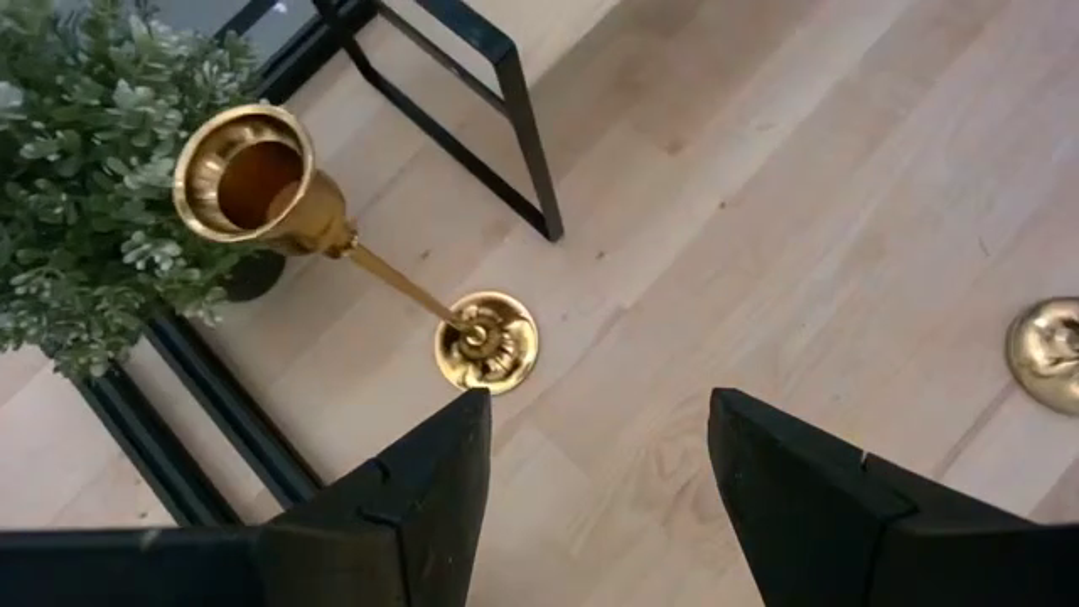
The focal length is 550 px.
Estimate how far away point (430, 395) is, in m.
0.358
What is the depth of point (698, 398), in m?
0.334
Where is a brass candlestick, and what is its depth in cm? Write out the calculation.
Pixel: (1042, 331)
Opposite edges: (1041, 302), (1041, 403)
Span in pixels = 403 - 302 = 101 px
True span ≈ 5.8 cm
Distance = focal length * true span / span in pixels = 550 * 5.8 / 101 = 31.6 cm
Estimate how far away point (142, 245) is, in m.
0.226
